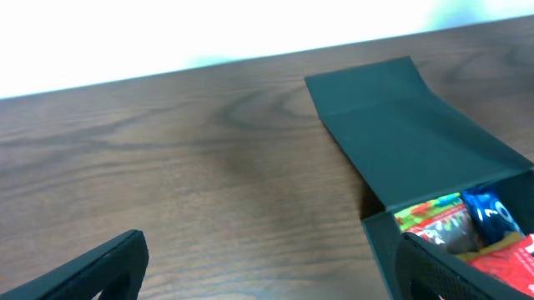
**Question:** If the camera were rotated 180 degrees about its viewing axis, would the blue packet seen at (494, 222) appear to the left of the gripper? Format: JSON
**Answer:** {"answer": "yes"}

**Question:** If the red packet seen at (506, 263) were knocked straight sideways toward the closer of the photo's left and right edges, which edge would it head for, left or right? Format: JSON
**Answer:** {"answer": "right"}

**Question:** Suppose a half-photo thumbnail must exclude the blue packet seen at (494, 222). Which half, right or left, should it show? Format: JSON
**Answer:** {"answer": "left"}

